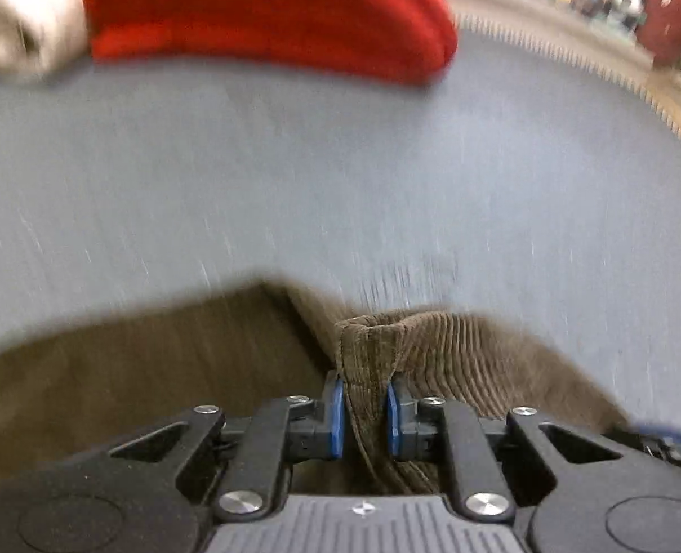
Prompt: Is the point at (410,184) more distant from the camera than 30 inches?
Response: nope

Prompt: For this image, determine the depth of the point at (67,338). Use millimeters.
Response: 245

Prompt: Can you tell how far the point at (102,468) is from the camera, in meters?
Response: 0.064

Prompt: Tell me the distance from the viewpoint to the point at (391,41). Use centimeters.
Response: 53.0

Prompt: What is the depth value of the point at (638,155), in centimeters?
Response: 63.9

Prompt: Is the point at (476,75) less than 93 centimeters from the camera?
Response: yep

